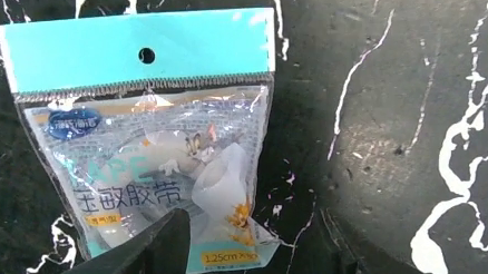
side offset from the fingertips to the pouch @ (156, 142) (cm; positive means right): -2.9
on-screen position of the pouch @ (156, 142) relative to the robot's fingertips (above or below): above
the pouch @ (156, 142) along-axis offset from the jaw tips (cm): 1.4
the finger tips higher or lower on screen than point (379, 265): higher
